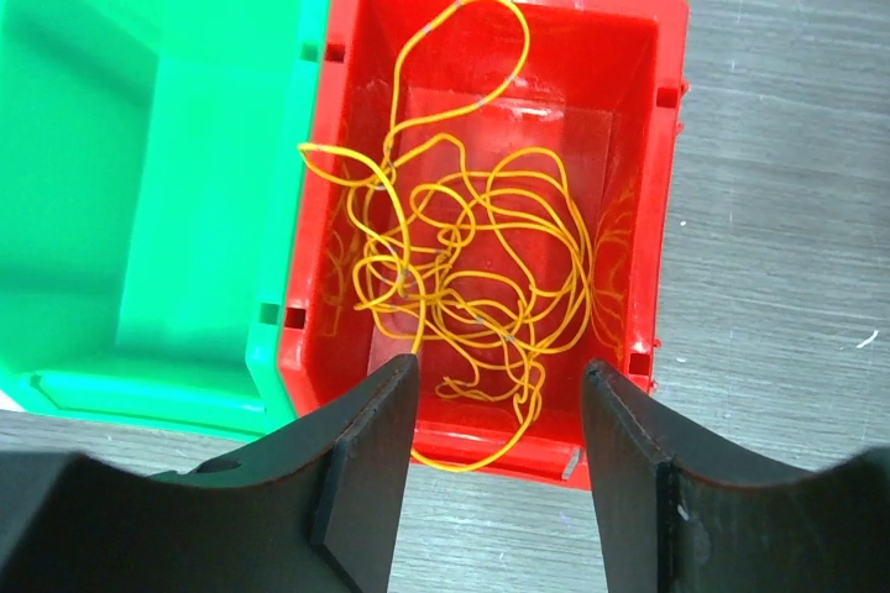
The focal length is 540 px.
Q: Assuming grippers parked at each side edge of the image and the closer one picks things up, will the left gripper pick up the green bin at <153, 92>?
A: yes
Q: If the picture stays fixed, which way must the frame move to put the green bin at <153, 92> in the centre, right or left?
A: left
